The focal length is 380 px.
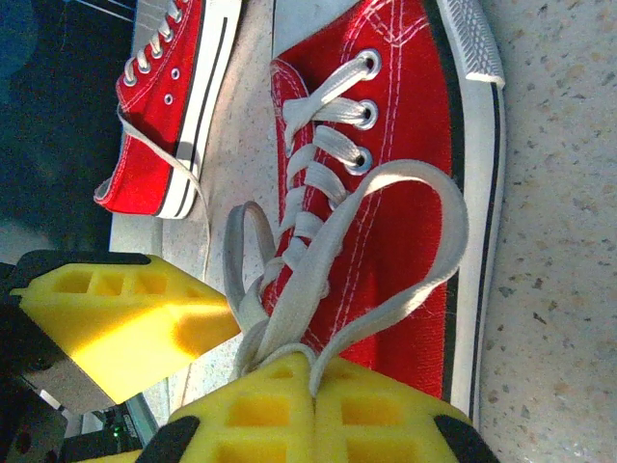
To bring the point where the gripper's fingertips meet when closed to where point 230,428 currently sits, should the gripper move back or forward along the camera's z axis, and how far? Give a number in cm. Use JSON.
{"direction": "back", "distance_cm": 3.3}

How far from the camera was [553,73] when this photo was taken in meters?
0.112

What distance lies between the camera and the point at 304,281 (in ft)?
0.293

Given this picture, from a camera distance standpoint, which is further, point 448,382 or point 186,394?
point 186,394

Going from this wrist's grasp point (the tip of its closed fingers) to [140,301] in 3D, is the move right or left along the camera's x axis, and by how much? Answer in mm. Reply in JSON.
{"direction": "left", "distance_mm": 55}

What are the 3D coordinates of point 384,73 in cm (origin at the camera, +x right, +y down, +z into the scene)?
(2.3, -5.1, 11.8)

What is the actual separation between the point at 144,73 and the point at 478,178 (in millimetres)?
273

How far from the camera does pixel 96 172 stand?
0.644 meters

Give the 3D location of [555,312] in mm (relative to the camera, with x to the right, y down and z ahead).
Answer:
(71, 22, 108)

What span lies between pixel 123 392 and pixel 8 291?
55mm

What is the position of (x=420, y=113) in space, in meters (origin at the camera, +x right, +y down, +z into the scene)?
(0.033, -0.036, 0.110)

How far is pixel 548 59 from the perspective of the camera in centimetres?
11.4

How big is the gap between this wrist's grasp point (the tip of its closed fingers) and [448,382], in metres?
0.042

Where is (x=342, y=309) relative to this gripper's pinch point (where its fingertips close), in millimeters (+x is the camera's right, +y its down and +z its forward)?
(9, -12, 24)

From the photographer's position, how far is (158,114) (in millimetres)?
291

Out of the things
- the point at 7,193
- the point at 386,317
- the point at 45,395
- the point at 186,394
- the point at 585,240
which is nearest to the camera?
the point at 386,317

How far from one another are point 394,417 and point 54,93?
0.714 metres

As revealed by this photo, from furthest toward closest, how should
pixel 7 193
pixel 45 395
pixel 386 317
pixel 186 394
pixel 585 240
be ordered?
pixel 7 193
pixel 186 394
pixel 45 395
pixel 585 240
pixel 386 317

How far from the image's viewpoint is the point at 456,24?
0.108 meters

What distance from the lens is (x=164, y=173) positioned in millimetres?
305

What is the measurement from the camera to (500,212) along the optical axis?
122mm

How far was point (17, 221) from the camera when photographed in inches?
23.31

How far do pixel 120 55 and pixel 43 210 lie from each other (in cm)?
28.9

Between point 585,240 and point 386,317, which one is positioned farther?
point 585,240

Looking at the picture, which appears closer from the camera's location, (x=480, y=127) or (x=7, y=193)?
(x=480, y=127)

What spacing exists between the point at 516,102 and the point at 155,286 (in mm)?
134

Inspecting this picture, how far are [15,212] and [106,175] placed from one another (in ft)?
0.475
